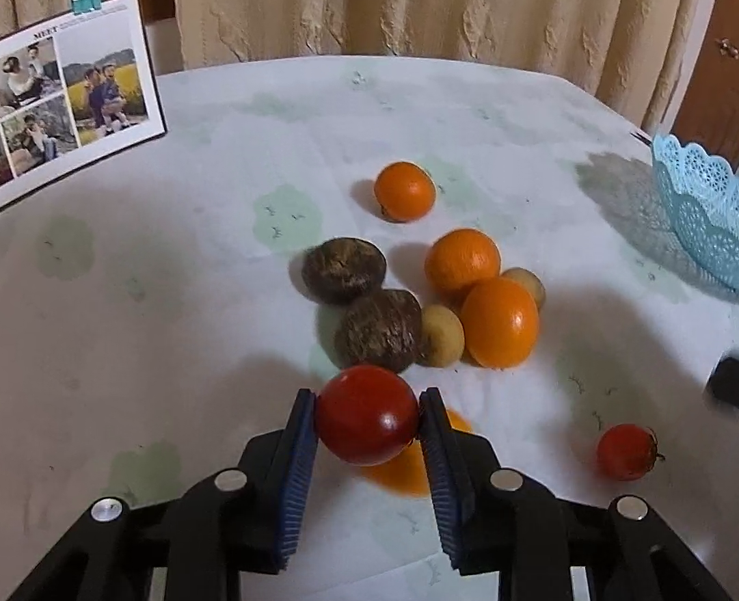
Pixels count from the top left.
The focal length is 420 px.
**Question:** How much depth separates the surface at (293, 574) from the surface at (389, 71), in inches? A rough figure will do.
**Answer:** 13 inches more distance.

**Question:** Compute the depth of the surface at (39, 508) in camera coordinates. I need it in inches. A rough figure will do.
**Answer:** Around 5 inches.

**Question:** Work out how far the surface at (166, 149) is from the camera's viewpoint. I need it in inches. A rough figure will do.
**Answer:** Looks like 12 inches.

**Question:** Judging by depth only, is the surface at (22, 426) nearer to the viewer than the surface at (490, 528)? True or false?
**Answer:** false

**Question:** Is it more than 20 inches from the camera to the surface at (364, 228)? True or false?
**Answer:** false

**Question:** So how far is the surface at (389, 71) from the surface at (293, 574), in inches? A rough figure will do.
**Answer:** Around 19 inches, point to point.

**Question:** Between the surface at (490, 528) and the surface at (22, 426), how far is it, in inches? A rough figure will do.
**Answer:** Straight line: 8 inches.

